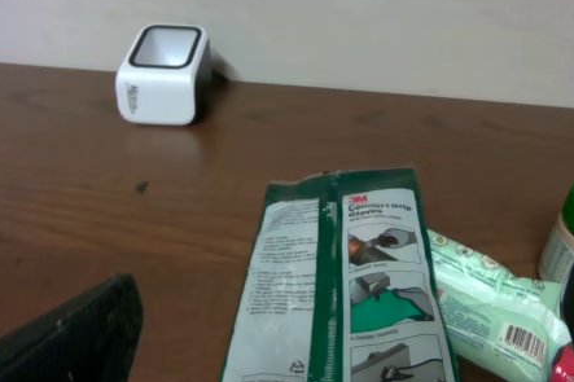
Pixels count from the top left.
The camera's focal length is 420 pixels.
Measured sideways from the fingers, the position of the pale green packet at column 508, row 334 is 9.9 centimeters right.
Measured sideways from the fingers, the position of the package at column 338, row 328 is 0.4 centimeters left.
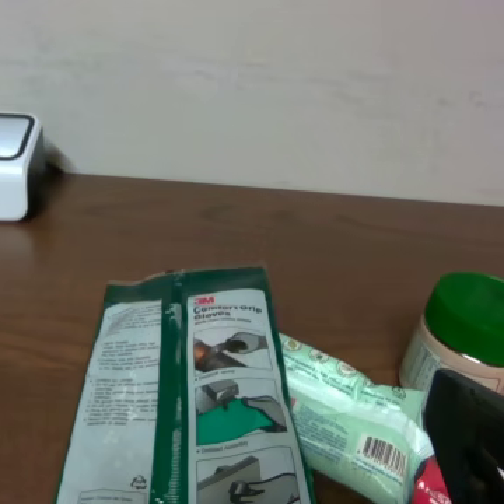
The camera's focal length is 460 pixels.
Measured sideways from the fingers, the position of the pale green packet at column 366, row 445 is 9.9 centimeters right.
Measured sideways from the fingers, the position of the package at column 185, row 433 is 0.3 centimeters left.
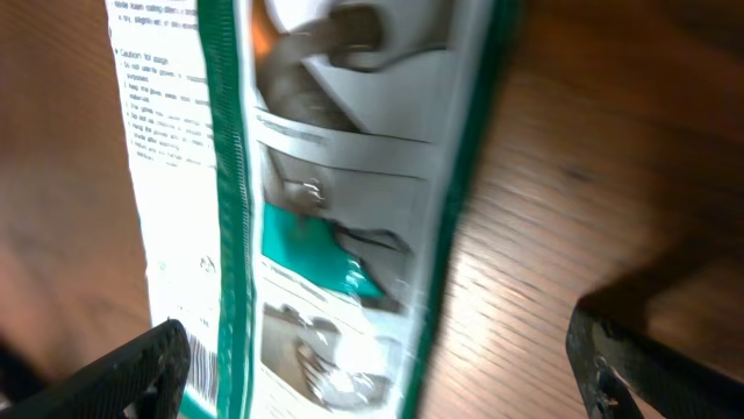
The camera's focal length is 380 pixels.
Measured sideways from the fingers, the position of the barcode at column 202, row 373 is 7.5 centimeters left.
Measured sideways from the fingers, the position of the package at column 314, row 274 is 1.6 centimeters left.
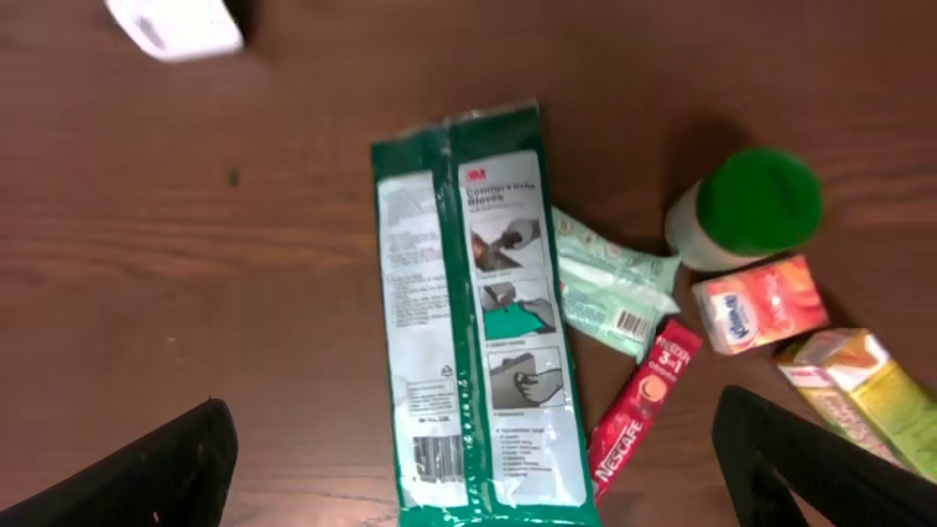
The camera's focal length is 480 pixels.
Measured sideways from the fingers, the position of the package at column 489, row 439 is 1.6 centimeters right.
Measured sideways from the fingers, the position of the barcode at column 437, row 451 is 2.0 centimeters left.
